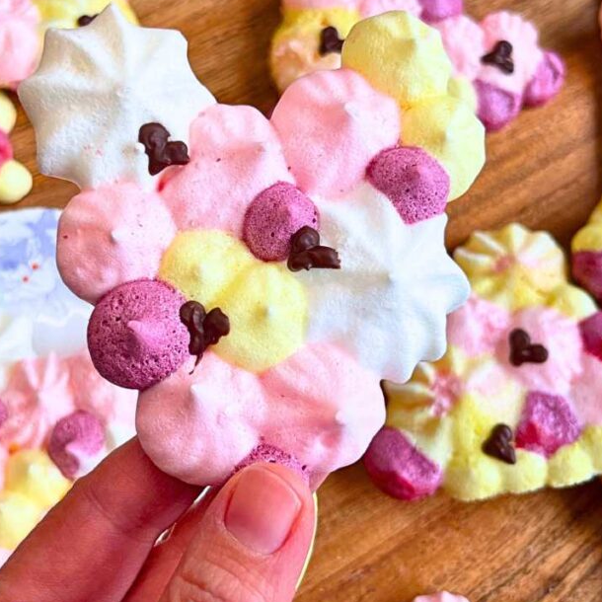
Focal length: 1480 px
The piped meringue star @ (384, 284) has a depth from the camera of 12.5in.
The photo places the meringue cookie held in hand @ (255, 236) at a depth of 12.5in.
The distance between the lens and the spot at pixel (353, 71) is 13.4in.
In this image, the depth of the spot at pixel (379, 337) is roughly 12.6in.
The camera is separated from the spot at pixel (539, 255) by 18.9in.
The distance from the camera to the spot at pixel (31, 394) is 17.6in.
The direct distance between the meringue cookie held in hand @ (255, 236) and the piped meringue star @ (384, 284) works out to 1.2in.
